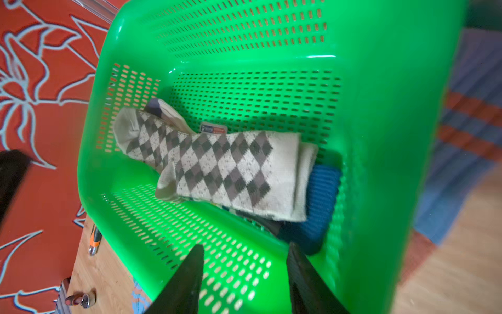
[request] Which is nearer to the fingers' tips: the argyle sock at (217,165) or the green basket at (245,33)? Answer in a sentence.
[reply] From the fingertips, the nearer of the argyle sock at (217,165) and the green basket at (245,33) is the argyle sock.
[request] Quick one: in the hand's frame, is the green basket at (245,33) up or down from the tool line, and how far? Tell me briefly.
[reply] Move 4.4 inches up.
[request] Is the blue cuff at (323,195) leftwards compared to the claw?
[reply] nope
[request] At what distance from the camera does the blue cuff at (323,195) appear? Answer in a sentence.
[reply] Seen from the camera, the blue cuff at (323,195) lies at a depth of 5.9 inches.
